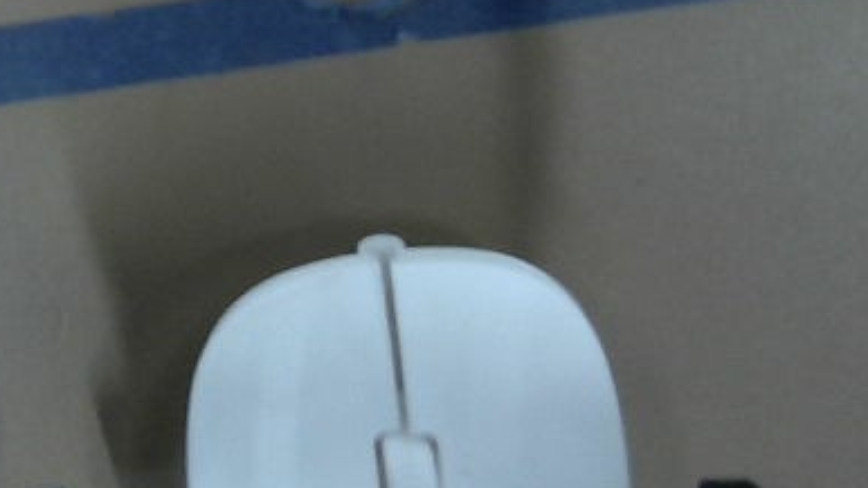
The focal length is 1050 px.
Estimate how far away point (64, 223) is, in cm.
14.0
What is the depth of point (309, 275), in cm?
13.2
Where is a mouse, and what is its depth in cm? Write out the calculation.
Pixel: (408, 464)
Edges: (187, 453), (626, 453)
Size in the image = 626 − 187 = 439 px
Actual size ≈ 5.6 cm
Distance = focal length × actual size ÷ size in the image = 1050 × 5.6 ÷ 439 = 13.4 cm
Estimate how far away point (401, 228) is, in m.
0.14
